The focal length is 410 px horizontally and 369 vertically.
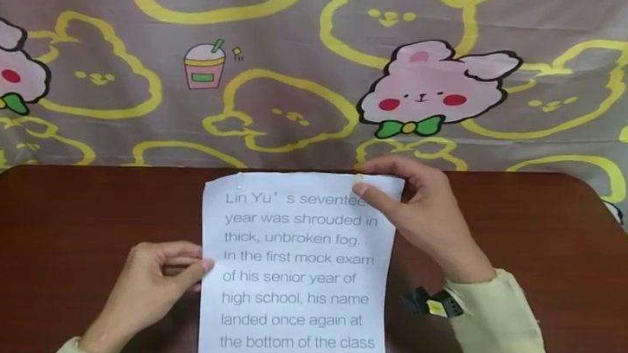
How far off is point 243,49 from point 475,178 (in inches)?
19.26

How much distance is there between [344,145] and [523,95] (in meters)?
0.258

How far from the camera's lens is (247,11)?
0.453 m

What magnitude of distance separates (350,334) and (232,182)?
0.241 metres

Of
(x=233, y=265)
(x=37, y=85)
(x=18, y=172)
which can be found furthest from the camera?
(x=18, y=172)

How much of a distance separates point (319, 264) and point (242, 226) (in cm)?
10.4

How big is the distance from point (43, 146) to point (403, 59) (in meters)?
0.585

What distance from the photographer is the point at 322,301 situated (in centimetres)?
49.4

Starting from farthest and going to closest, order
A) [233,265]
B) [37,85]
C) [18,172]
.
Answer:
[18,172], [37,85], [233,265]

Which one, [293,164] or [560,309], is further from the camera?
[293,164]

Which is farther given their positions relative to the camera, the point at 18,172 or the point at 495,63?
the point at 18,172

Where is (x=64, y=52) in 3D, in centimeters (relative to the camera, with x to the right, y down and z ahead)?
(-32.8, -18.0, 48.2)

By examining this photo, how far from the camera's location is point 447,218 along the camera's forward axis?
40.9 cm

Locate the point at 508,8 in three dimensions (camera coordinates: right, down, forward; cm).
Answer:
(21.7, -21.2, 47.9)

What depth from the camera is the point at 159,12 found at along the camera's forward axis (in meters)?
0.433

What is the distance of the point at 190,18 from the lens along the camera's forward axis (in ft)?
1.477

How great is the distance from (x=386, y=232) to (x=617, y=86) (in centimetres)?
39.8

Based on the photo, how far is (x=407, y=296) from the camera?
1.509 feet

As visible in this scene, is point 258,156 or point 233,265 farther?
point 258,156

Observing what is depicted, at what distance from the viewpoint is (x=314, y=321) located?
492 millimetres

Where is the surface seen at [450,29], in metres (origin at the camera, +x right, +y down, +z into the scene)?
(0.162, -0.197, 0.502)

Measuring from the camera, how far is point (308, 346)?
0.490 metres

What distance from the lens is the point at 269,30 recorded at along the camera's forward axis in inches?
18.80
